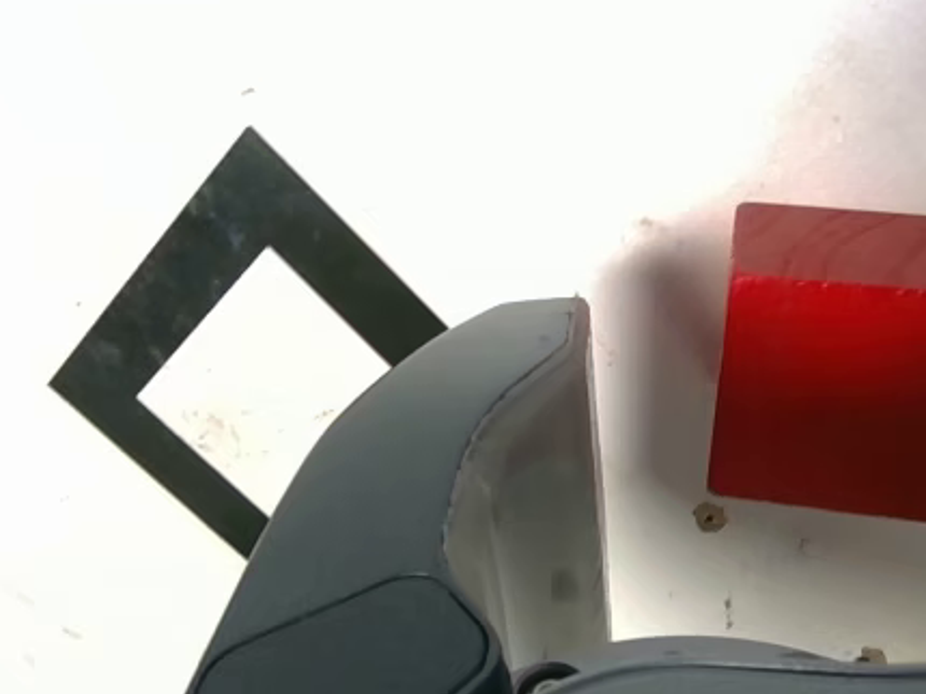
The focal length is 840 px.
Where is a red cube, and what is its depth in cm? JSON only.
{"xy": [866, 320], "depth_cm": 12.2}
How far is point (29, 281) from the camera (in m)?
0.201
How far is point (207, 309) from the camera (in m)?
0.194
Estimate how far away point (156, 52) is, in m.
0.169
